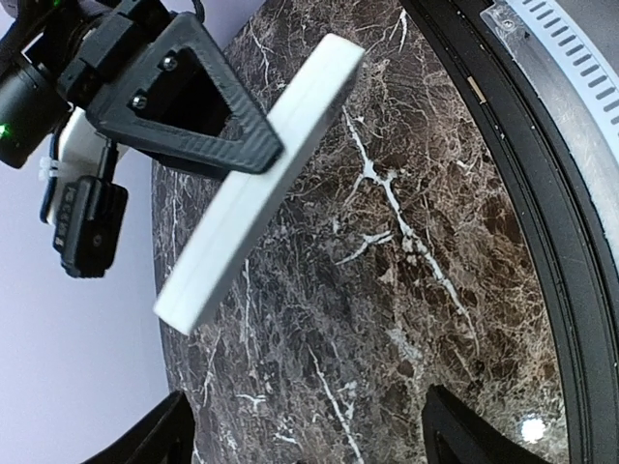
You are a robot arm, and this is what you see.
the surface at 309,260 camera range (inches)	14.2
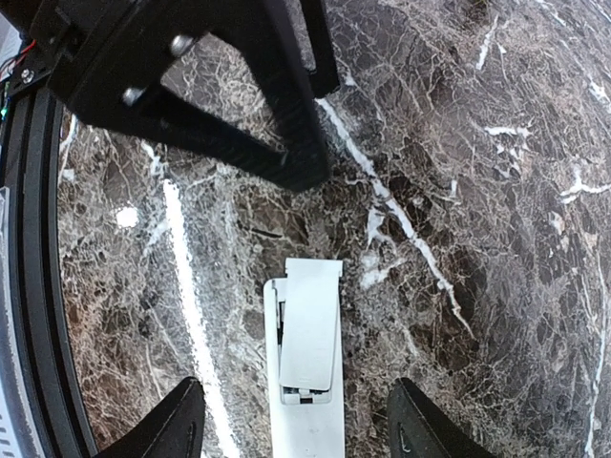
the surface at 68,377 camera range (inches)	6.5
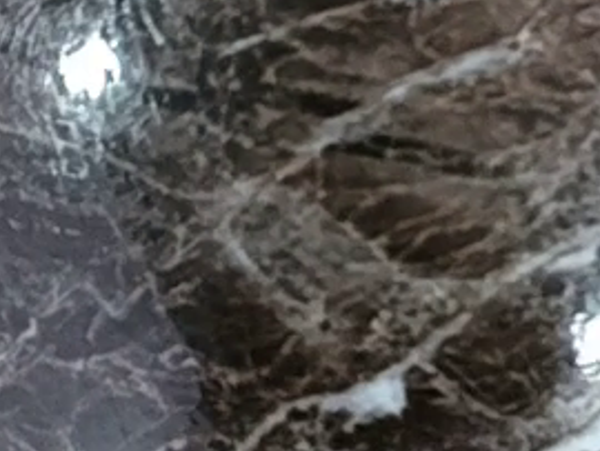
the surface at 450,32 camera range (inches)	3.4
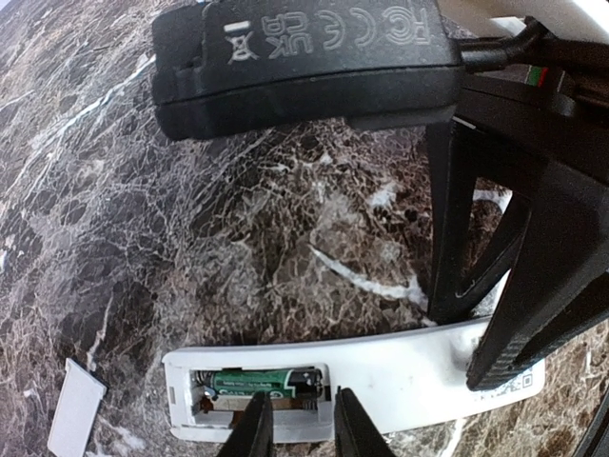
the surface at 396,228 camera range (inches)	5.4
